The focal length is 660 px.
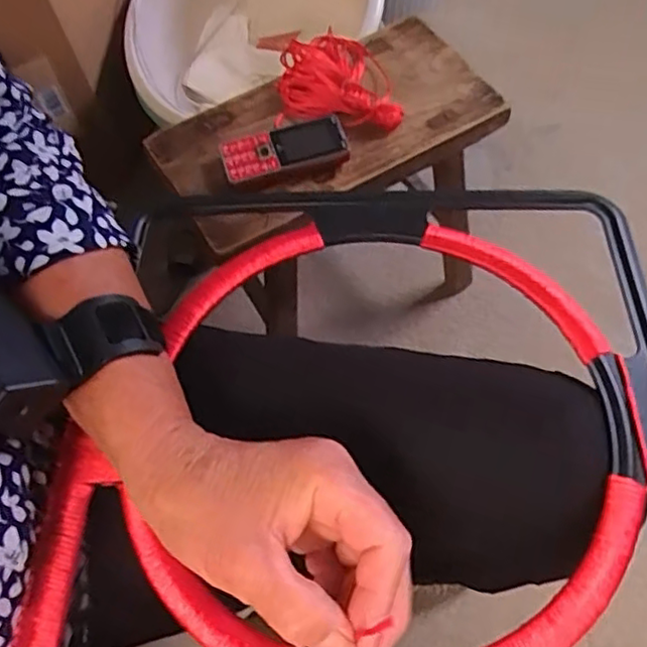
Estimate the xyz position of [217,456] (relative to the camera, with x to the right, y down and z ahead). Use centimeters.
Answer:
(-4.7, 5.8, 28.8)

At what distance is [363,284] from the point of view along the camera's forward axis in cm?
103.0

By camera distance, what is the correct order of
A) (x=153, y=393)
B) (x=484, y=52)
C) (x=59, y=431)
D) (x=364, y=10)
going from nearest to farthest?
(x=153, y=393) → (x=59, y=431) → (x=364, y=10) → (x=484, y=52)

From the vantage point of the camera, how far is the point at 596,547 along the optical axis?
0.314 meters

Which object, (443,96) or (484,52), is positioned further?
(484,52)

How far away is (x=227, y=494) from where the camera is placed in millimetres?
277

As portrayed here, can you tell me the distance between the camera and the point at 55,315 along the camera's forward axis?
0.330 m

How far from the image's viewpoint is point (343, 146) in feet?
2.241

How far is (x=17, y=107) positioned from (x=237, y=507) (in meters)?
0.239

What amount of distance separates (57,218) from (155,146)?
0.395 meters

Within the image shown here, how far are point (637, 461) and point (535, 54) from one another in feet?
3.330

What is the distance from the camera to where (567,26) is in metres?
1.125

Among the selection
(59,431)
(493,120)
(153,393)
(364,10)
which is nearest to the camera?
(153,393)

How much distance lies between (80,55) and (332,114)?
42.5 centimetres

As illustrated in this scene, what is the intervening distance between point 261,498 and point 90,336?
11.7 centimetres

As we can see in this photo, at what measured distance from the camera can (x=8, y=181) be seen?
1.108 ft

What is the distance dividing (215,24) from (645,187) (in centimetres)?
85.0

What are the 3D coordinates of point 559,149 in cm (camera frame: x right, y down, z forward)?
(44.7, -32.9, 124.0)

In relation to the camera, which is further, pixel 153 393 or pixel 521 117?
pixel 521 117

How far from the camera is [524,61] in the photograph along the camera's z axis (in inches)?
46.48

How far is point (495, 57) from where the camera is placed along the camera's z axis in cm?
120.2

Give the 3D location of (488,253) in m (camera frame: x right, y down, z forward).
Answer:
(0.104, -0.044, 0.415)
